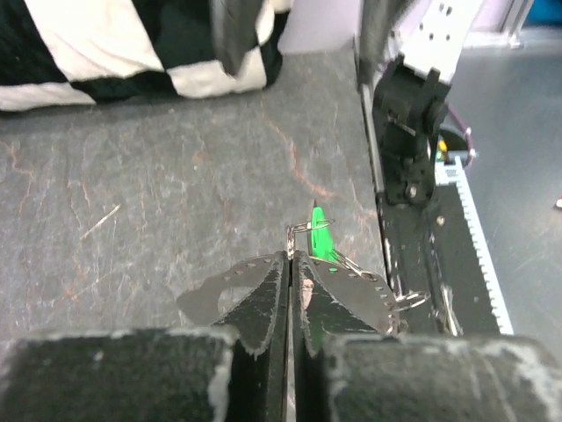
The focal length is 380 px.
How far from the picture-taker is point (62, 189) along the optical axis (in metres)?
0.584

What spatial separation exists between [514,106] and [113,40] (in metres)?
0.623

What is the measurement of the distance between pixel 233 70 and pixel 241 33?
0.012 metres

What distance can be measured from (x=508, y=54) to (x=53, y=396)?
832 mm

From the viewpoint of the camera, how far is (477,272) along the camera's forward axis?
0.452 m

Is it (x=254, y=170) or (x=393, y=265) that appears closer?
(x=393, y=265)

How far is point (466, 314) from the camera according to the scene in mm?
426

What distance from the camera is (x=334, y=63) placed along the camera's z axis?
2.296ft

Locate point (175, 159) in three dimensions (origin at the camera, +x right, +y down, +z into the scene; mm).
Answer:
(-164, -80, 598)

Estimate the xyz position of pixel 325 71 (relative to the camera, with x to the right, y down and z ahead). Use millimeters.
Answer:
(81, -254, 689)

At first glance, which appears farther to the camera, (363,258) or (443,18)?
(363,258)

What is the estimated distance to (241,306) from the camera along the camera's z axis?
9.4 centimetres

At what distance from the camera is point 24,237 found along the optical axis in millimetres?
542

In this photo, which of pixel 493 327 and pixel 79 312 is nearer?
pixel 493 327

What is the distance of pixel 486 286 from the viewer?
17.41 inches

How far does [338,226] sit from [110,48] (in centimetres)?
41.2

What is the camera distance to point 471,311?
0.427 meters
